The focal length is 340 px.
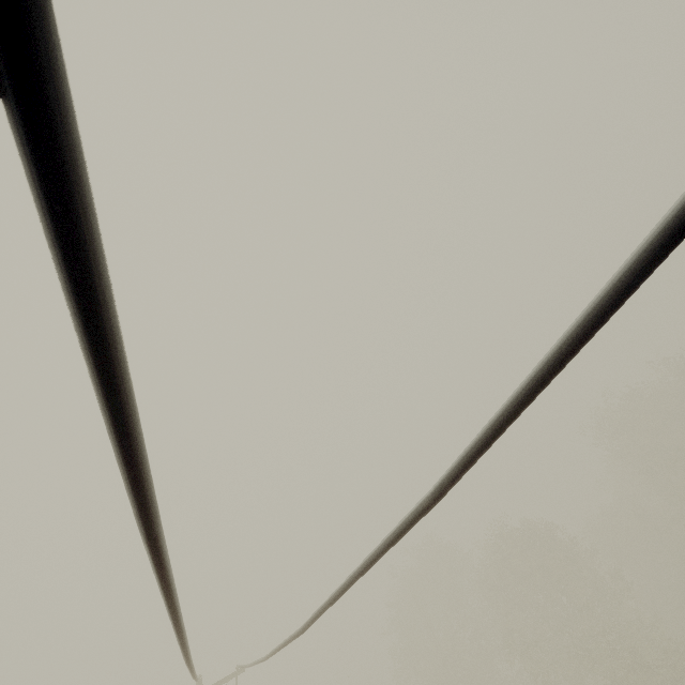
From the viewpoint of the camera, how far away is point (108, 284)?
0.64 metres

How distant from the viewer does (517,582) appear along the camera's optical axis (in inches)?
1061

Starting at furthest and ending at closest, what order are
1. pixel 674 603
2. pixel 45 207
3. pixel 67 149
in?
pixel 674 603, pixel 45 207, pixel 67 149

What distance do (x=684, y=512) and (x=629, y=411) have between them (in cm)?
961

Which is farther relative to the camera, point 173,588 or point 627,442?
point 627,442

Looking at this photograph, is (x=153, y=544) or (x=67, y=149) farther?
(x=153, y=544)

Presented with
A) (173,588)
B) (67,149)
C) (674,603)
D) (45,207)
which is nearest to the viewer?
(67,149)

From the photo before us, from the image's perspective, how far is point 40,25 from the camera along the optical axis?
1.32ft

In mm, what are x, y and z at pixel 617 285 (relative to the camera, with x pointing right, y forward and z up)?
(787, 982, 164)

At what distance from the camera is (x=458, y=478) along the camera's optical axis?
1649 mm

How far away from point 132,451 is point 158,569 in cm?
99

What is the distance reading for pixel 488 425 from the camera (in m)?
1.45

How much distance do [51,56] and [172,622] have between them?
3.16 m

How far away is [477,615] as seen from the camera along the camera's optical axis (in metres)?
32.5

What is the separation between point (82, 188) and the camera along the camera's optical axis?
52cm

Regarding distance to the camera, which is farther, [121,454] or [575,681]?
[575,681]

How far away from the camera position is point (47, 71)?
1.40 feet

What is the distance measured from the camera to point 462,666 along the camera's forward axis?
29.4 metres
